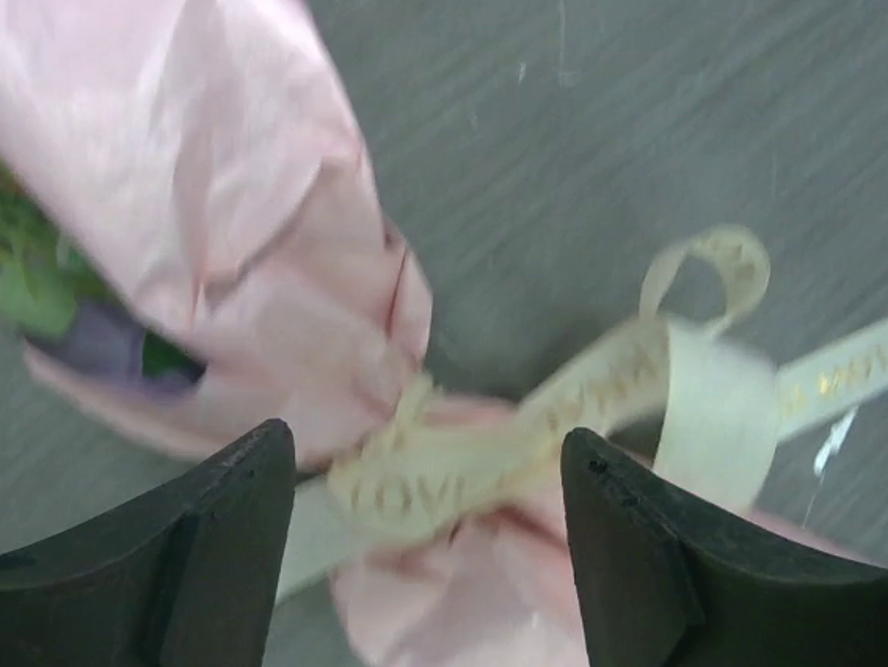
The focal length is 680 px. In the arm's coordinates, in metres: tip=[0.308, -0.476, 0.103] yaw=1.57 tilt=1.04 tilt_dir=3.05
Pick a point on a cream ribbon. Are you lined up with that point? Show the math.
Cream ribbon: at (429, 474)
Where the gripper would land if it went straight down: (406, 443)
Gap right in the image ≈ 0.005 m
Gap up in the image ≈ -0.008 m
Image right, in the arm's axes = (cos(yaw), sin(yaw)) = (cos(1.57), sin(1.57)) = (0.001, 1.000)
Image up, in the arm's axes = (-sin(yaw), cos(yaw)) = (-1.000, 0.001)
Move = gap right × image right + gap up × image up = 0.005 × (0.001, 1.000) + (-0.008) × (-1.000, 0.001) = (0.008, 0.005) m
New position = tip + move = (0.308, -0.476) + (0.008, 0.005) = (0.316, -0.471) m
Distance to move = √(0.008² + 0.005²) = 0.009 m
Lined up (within 0.02 m)? 0.009 < 0.02, so yes
